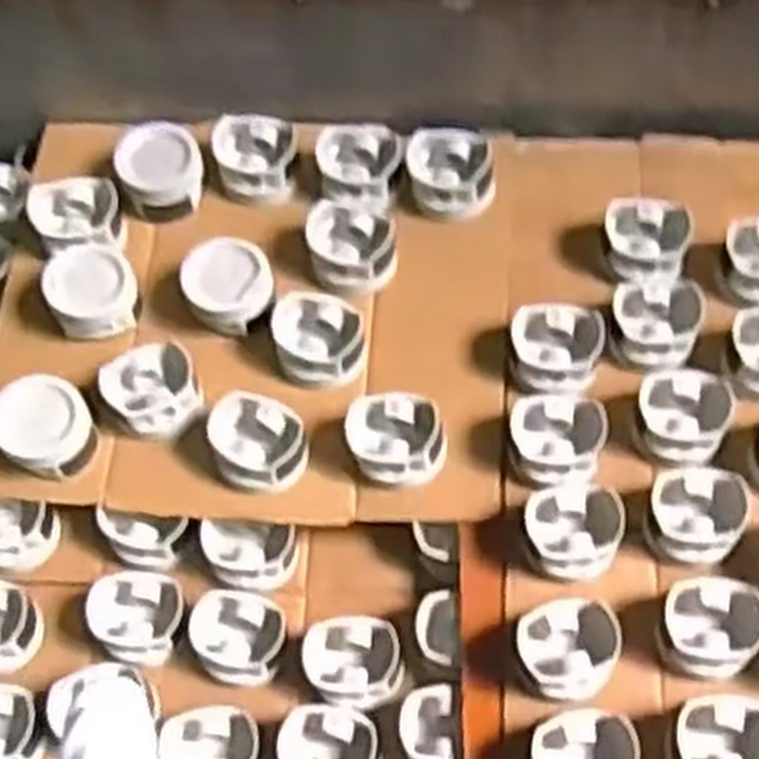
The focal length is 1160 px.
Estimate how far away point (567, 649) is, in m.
0.871
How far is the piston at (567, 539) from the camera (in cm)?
93.9
